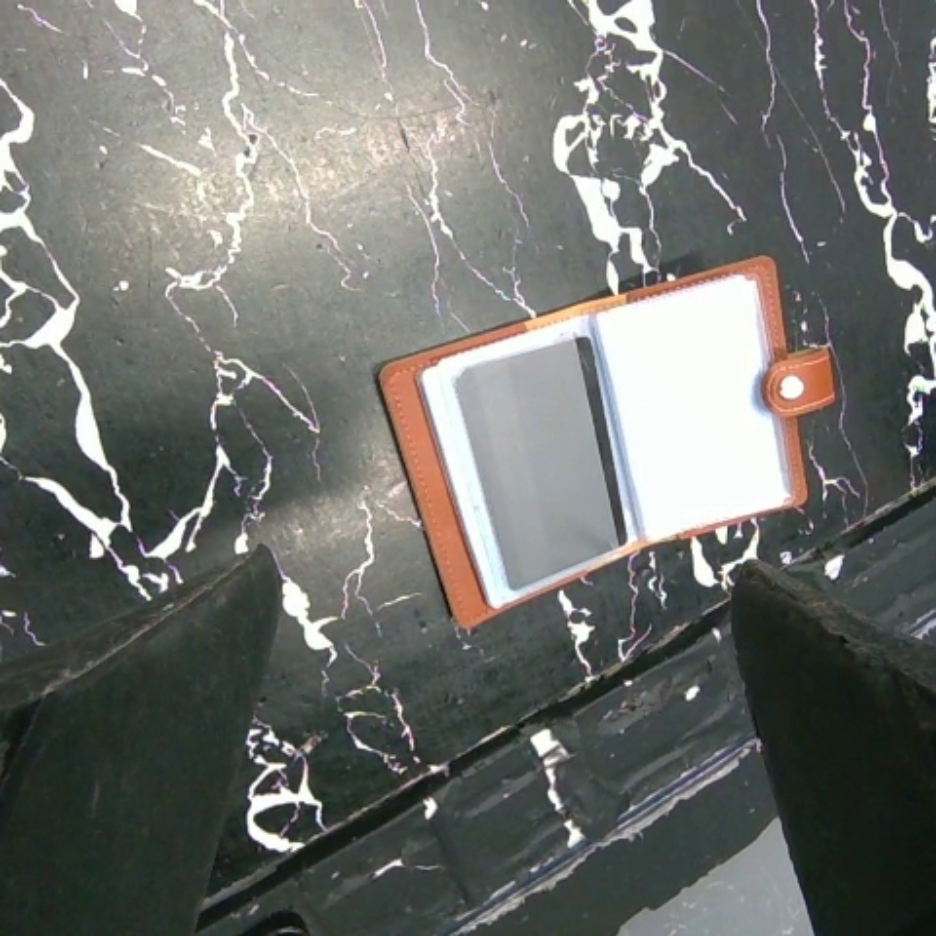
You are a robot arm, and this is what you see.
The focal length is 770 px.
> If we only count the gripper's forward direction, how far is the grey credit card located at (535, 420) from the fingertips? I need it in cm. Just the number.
11.5
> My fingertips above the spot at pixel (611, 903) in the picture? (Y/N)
Y.
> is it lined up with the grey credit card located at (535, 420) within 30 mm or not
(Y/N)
N.
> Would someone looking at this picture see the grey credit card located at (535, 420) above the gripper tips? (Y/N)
Y.
